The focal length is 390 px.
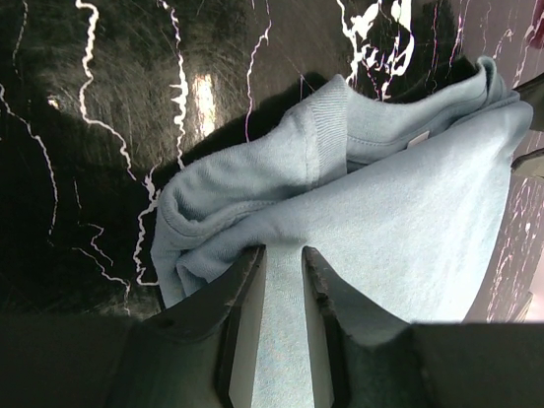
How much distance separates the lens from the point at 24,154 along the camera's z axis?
0.307 feet

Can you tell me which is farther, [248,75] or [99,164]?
[248,75]

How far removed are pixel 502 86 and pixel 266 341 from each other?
0.221 meters

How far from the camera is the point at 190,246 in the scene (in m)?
0.127

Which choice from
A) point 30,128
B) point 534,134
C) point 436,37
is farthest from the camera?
point 534,134

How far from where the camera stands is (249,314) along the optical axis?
0.110 meters

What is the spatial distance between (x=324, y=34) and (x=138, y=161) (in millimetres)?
86

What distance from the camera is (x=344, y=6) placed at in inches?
5.89

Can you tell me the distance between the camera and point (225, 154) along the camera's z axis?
12.6cm

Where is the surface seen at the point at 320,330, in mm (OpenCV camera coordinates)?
(12, 30, 92)

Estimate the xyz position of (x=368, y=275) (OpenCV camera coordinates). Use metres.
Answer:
(0.046, 0.034, 0.181)

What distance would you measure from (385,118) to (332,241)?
65 mm

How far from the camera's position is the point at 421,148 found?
0.186m

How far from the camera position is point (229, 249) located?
0.129 m

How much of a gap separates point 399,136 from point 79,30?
0.491 ft

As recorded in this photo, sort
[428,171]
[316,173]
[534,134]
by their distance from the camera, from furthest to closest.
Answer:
[534,134] > [428,171] > [316,173]

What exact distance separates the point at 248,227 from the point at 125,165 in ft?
0.146

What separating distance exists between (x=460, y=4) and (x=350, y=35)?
0.100 metres

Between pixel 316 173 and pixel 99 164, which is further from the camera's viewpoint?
pixel 316 173

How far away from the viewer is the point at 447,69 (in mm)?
223

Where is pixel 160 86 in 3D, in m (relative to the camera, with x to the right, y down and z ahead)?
(-0.032, -0.034, 0.110)

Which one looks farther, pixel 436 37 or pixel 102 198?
pixel 436 37

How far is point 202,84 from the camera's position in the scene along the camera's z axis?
0.391 ft
